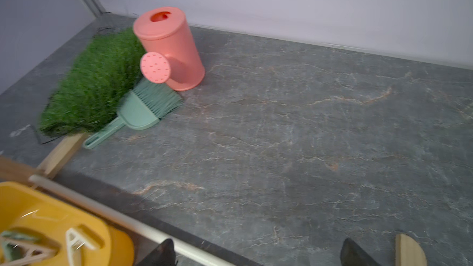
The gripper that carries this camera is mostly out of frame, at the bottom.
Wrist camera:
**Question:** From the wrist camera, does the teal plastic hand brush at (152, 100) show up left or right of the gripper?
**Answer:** left

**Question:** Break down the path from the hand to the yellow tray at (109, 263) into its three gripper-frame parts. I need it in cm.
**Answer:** left 16.4 cm, down 10.7 cm, forward 6.1 cm

